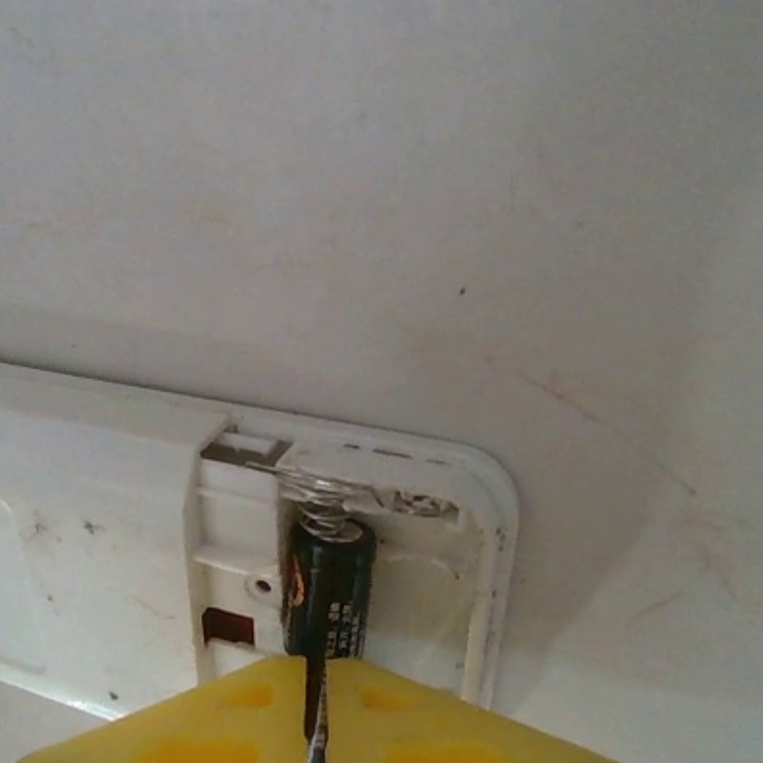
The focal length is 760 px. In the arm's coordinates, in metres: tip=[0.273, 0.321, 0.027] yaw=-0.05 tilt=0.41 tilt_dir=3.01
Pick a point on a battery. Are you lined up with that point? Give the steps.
Battery: pixel (327, 590)
Where the gripper would land: (359, 625)
Gap right in the picture ~ 0.002 m
Gap up in the picture ~ 0.017 m
Picture right, in the arm's axes = (cos(yaw), sin(yaw)) = (cos(-0.05), sin(-0.05)) = (0.999, -0.050)
Picture up, in the arm's axes = (-sin(yaw), cos(yaw)) = (0.050, 0.999)
Move = gap right * picture right + gap up * picture up = 0.002 * (0.999, -0.050) + 0.017 * (0.050, 0.999) = (0.003, 0.017) m
Goal = tip + move = (0.273, 0.321) + (0.003, 0.017) = (0.276, 0.338) m
Length of the move = sqrt(0.003**2 + 0.017**2) = 0.017 m
Lined up (within 0.02 m)? 0.017 < 0.02, so yes
